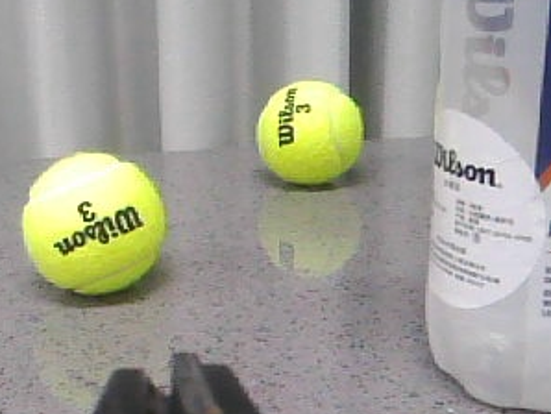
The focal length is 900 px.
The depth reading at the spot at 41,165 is 67.9 cm.
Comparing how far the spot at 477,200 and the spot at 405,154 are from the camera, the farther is the spot at 405,154.
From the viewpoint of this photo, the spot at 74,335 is 39.0 cm away.
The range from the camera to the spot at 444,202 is 32.7 cm.
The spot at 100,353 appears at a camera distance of 37.2 cm.
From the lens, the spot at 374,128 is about 74.9 cm away.
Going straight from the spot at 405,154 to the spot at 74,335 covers 36.5 cm.
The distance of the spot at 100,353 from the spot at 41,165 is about 33.8 cm.
